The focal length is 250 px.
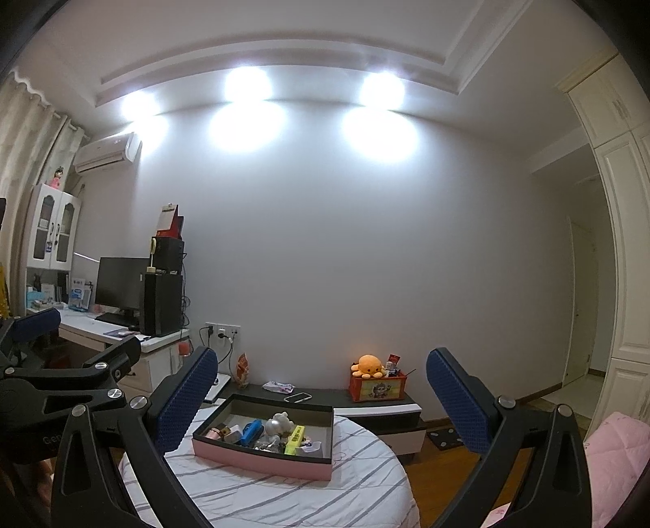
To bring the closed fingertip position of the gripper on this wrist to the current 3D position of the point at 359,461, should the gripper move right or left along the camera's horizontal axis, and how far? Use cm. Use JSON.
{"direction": "right", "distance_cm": 8.1}

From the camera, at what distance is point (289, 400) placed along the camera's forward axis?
51.23 inches

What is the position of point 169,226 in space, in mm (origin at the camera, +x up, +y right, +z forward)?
(307, -887, 1273)

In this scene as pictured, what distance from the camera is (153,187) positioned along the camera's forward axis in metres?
1.519

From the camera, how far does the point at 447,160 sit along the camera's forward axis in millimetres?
1653

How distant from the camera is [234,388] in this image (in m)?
1.372

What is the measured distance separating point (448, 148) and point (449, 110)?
331 millimetres

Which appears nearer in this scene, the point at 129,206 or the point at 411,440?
the point at 411,440

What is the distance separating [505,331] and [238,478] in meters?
2.141

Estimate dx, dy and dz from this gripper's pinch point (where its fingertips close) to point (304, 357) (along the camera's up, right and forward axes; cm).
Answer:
(-46.4, -9.6, 140.5)

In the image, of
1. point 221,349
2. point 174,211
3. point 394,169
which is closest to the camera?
point 174,211

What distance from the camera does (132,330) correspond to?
1160mm

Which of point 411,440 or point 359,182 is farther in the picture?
point 359,182

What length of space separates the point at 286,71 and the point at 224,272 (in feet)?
4.816

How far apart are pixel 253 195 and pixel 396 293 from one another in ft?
3.749

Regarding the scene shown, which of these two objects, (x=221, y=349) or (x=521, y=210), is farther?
(x=521, y=210)

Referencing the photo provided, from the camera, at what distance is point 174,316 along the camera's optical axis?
1349 mm

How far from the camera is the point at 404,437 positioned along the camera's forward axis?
3.767ft

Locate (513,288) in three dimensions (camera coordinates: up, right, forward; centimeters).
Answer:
(-8.4, 164.1, 165.1)

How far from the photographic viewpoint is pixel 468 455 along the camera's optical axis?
3.551ft

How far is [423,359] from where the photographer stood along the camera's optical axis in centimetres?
157.9

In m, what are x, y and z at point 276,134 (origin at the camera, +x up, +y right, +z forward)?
(1.044, -0.312, 1.585)

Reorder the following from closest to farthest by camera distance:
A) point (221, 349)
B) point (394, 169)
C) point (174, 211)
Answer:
1. point (174, 211)
2. point (221, 349)
3. point (394, 169)

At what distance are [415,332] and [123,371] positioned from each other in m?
1.700

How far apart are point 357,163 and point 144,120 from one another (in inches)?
78.93

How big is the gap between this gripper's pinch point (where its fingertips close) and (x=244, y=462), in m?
0.408

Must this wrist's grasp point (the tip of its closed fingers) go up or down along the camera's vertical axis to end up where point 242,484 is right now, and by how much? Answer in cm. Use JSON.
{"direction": "down", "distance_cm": 32.5}
